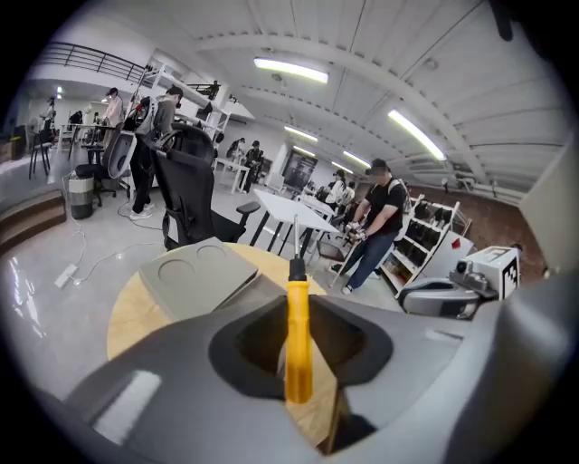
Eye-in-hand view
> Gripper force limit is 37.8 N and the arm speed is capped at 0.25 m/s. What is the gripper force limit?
37.8 N
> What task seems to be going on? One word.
Grasping
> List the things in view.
Screwdriver, round table, grey box-like object, office chair, white tables, shelves, people, ceiling lights
> Estimate how far from the lens the screwdriver @ (x=296, y=337) is. Use metres. Answer in JSON.
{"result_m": 0.09}
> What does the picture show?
A gripper's wide-angle view shows a yellow-handled screwdriver in front of a round wooden table, with people working in a large white room behind.
